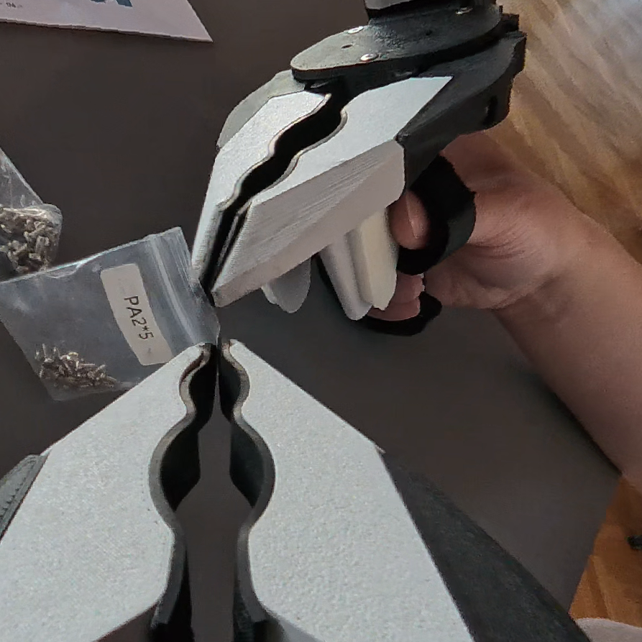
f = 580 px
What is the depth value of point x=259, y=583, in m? Approx. 0.069m
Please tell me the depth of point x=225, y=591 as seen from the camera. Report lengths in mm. Approx. 166mm
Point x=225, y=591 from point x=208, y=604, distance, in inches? Approx. 0.3in
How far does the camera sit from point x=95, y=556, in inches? Approx. 2.7in
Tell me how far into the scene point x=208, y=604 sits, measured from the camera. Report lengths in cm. Approx. 16.0cm
